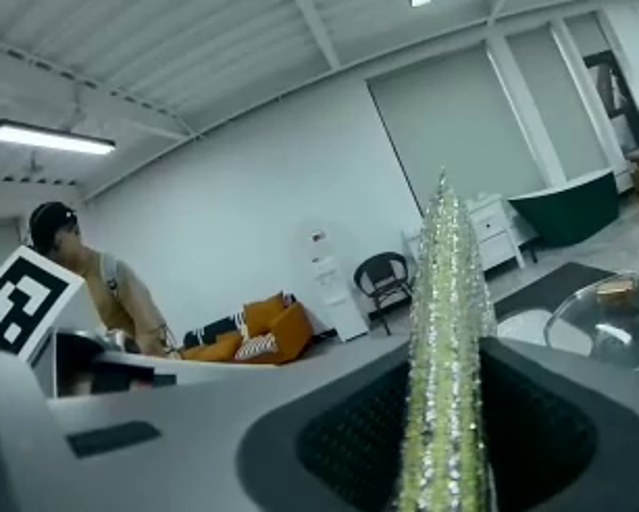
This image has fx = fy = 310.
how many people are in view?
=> There is one person in view, on the left.
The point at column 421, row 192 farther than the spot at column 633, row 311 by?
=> 2.98 m.
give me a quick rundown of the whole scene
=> It's a tilted wide-angle view of a bright white room, with a tall sparkly yellow-green object upright in the center foreground. Someone in a dark cap is on the left behind a black-and-white marker, and an orange sofa with cushions sits by the back wall. A dark chair, a white drawer unit and a green tub-shaped piece are further right.
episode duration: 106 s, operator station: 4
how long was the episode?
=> The episode was 106 s long.
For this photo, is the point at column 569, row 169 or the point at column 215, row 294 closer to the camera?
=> The point at column 569, row 169.
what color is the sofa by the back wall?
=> The sofa is orange.
